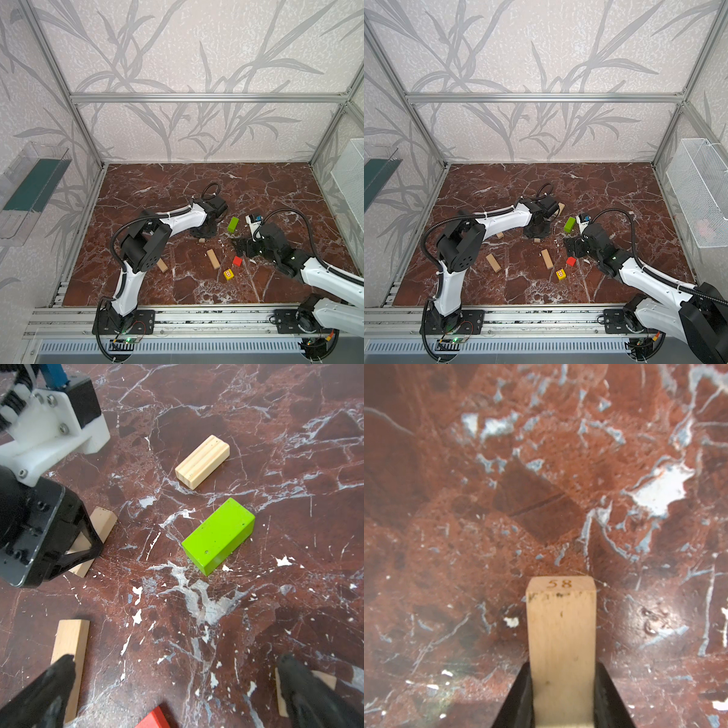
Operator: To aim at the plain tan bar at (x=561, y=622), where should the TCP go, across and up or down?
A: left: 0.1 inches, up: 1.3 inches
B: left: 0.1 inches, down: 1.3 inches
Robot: A
